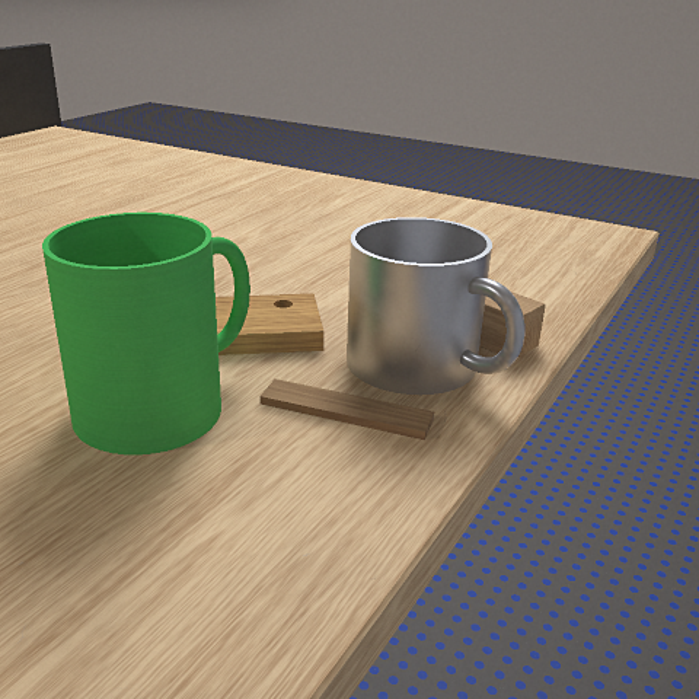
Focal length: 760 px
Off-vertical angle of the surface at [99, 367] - 0 deg
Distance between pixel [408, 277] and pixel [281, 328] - 11.2 cm
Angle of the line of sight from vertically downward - 62 deg
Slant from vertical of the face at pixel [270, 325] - 89 deg
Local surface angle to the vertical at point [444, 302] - 0 deg
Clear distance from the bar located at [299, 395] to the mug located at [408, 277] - 2.1 cm
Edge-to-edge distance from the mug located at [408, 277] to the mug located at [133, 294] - 6.1 cm
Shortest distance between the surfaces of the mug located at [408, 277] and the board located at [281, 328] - 1.6 cm
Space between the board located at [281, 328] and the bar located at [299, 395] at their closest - 4.4 cm
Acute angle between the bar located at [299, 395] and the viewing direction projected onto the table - 72 deg
